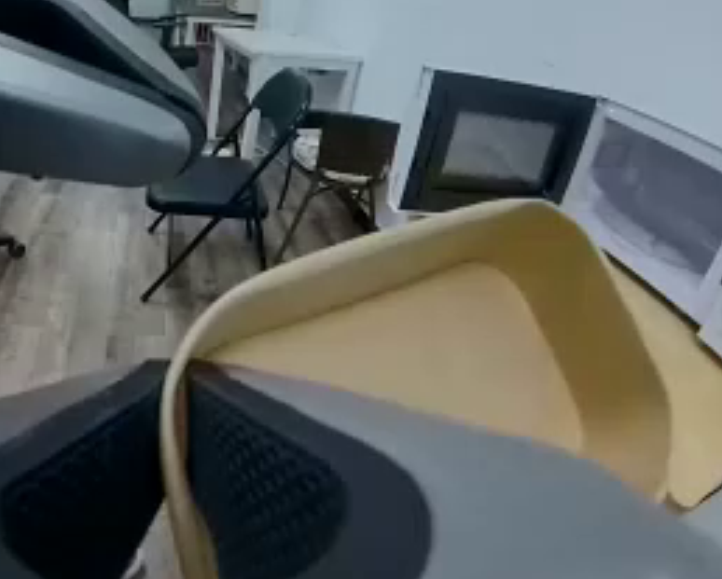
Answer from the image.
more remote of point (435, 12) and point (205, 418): Point (435, 12)
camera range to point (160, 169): 104 millimetres
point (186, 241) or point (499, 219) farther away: Point (186, 241)
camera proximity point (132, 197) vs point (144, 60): Point (144, 60)
